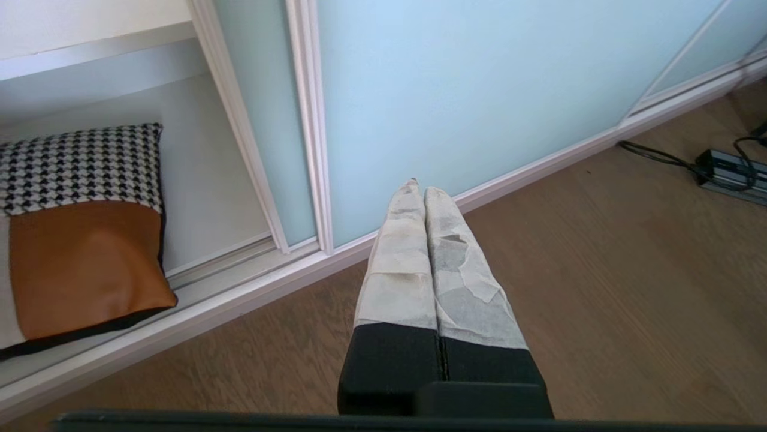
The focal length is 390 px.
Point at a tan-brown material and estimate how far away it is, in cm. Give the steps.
Pixel: (86, 273)
Endpoints: (77, 204), (99, 323)
Apparent size = √((99 - 77)² + (323 - 204)²) = 121 px
Actual size ≈ 19.1 cm
Depth = focal length · actual size / apparent size = 390 · 19.1 / 121 = 61.6 cm
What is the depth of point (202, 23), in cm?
33.3
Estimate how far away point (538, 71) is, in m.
0.599
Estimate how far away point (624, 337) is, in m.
0.818
